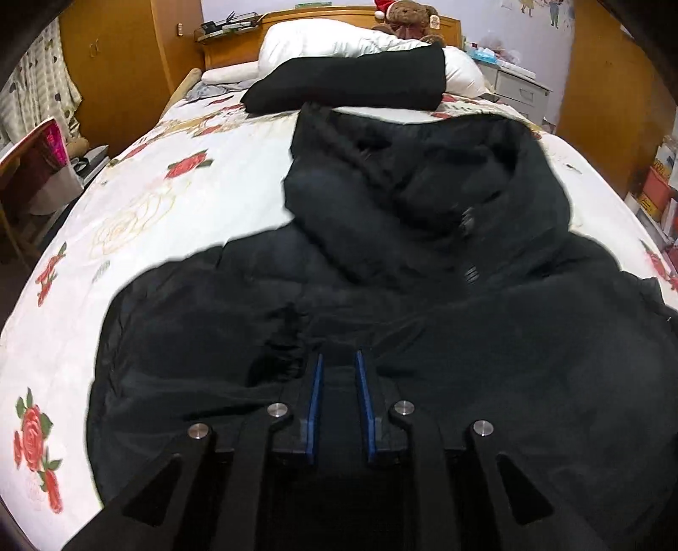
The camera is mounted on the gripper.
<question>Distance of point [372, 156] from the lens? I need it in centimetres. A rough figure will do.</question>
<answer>21 centimetres or so.</answer>
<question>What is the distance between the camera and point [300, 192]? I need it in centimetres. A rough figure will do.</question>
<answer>It's about 18 centimetres away.</answer>
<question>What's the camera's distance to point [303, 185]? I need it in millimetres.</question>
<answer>It's 181 millimetres away.</answer>
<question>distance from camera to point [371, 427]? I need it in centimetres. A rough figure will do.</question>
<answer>I'd say 7 centimetres.</answer>
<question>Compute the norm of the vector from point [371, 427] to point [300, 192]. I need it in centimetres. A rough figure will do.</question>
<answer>Somewhere around 16 centimetres.</answer>
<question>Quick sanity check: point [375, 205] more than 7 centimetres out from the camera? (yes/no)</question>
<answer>yes</answer>
